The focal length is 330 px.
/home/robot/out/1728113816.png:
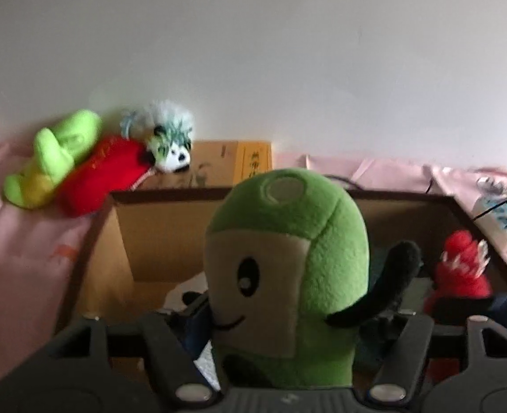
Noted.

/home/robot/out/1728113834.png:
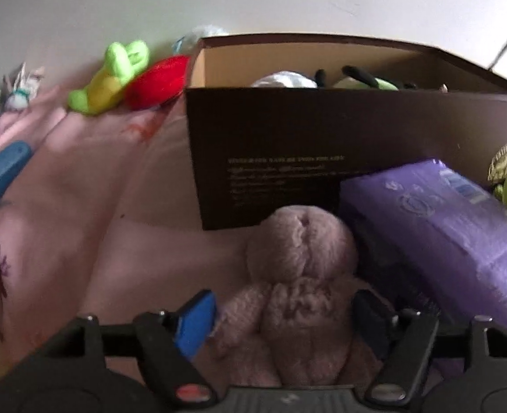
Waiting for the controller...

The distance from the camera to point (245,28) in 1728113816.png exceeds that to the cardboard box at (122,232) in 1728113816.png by 15.4 centimeters.
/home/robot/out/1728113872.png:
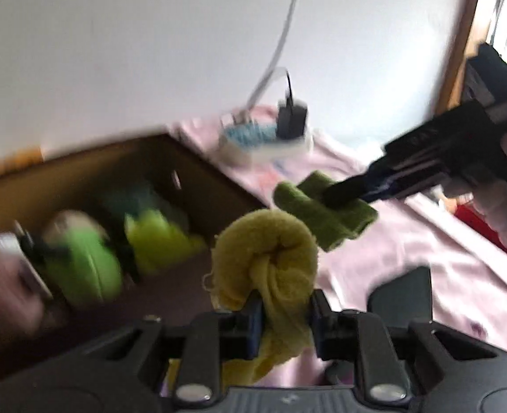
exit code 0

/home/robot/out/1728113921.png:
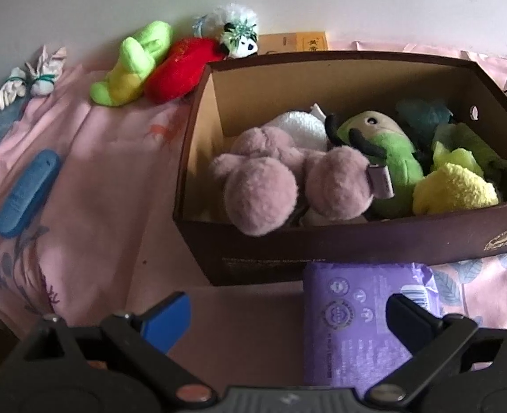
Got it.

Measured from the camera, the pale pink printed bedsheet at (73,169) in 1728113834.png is 35.7 centimeters away.
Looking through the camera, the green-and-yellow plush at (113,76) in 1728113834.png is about 46.2 centimeters away.
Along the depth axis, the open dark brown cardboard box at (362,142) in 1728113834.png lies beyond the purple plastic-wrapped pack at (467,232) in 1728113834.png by 5.8 centimeters.
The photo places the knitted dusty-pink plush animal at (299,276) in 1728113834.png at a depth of 14.4 centimeters.
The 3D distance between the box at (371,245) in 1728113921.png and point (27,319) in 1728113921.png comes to 49.0 centimeters.
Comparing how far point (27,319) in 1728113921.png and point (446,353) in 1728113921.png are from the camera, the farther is point (27,319) in 1728113921.png.
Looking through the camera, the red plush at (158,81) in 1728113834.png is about 46.9 centimeters away.
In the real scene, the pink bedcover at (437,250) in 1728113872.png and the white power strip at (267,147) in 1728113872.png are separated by 31.9 centimeters, point to point.
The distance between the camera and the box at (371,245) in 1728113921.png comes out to 21.0 centimeters.
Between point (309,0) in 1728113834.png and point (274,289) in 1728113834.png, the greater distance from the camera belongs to point (309,0) in 1728113834.png.
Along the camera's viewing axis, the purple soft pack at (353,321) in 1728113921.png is 19.8 centimeters out.
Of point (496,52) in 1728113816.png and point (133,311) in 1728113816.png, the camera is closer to point (133,311) in 1728113816.png.
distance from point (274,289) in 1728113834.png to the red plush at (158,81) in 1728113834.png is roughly 42.9 centimeters
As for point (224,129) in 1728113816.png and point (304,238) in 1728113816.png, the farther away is point (224,129) in 1728113816.png.
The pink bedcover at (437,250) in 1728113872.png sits 41.6 centimeters from the camera.
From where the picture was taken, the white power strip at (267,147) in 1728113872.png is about 55.4 centimeters away.
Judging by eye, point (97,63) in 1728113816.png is 44.4 centimeters from the camera.
